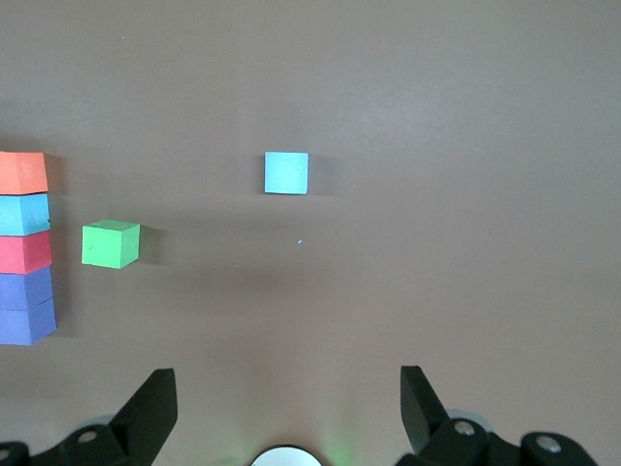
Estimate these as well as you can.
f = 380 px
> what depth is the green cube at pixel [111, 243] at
Its depth is about 58 centimeters.
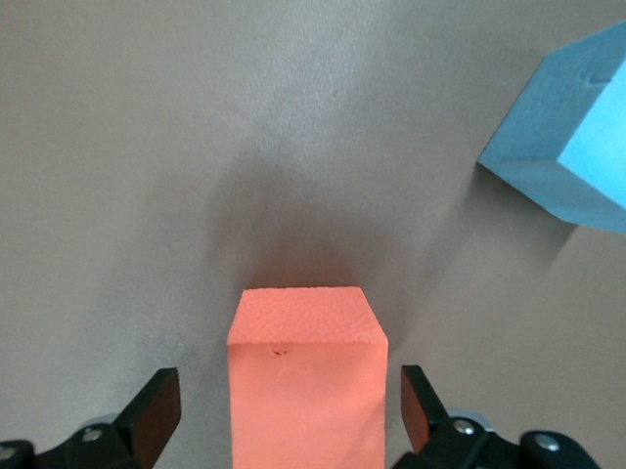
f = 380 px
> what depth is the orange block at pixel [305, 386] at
Its depth is about 14 centimeters.
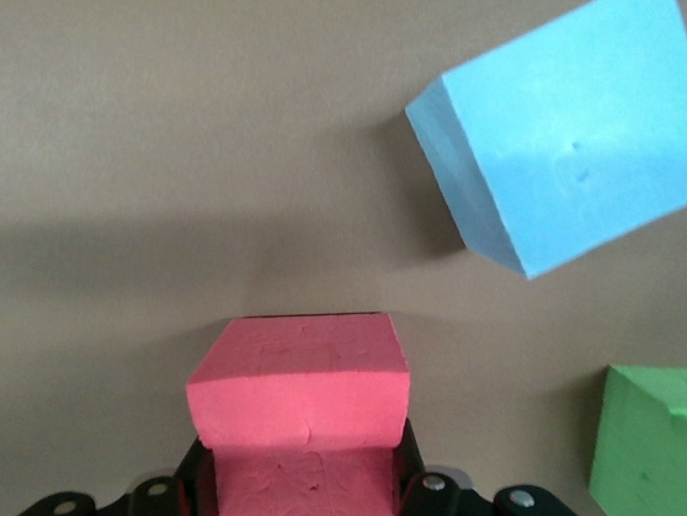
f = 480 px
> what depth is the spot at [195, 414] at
Its depth is about 13 centimeters.
